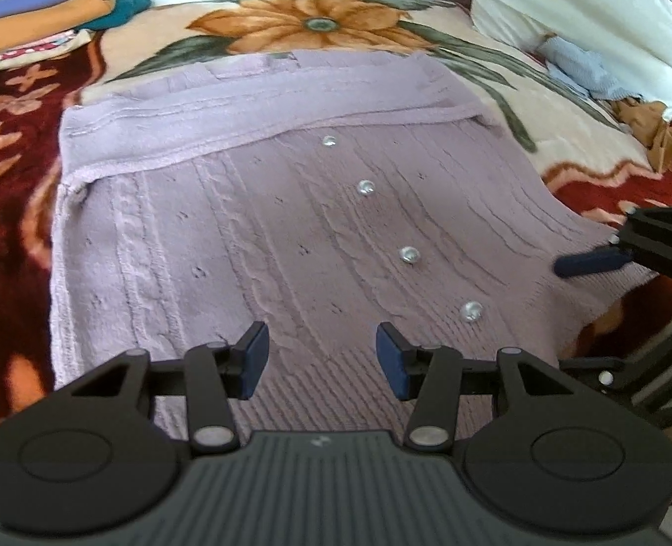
Query: Could you estimate how far pixel x=67, y=231 is from the camera?
Result: Looks like 7.9in.
Query: Could you estimate how far pixel x=224, y=275 is from the camera?
Result: Looks like 8.4in.
Query: Could you estimate how far pixel x=521, y=462 is from the camera?
Result: Looks like 2.0in.
Query: Could you estimate how far pixel x=242, y=263 is from the camera?
Result: Looks like 8.7in.
